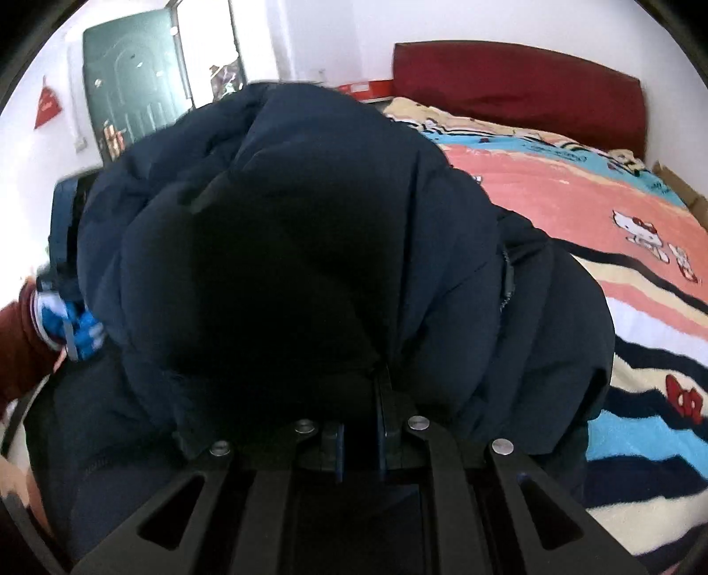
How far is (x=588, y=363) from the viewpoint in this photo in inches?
4.40

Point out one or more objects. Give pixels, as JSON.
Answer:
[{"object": "green door", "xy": [128, 101]}, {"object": "dark red headboard", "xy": [521, 88]}]

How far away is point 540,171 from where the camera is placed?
55.8cm

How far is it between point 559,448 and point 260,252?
0.597ft

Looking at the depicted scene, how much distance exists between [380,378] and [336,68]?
1.772 meters

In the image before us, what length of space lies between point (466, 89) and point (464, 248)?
152.4 centimetres

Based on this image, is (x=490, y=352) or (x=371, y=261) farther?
(x=490, y=352)

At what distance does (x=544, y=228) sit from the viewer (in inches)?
14.01

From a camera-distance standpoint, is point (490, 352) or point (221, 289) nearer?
point (221, 289)

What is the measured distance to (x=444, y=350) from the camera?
0.110 metres

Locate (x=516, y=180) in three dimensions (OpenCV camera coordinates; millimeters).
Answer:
(360, -283, 508)

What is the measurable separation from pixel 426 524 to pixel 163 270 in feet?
0.368

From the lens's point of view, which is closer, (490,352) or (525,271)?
(490,352)

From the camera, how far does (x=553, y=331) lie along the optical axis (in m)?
0.127

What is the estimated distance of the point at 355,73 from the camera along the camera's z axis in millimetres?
1299

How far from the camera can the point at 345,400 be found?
9.7cm

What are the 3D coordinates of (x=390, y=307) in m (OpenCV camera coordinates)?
(0.011, 0.002, 0.100)

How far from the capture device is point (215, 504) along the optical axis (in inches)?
1.61
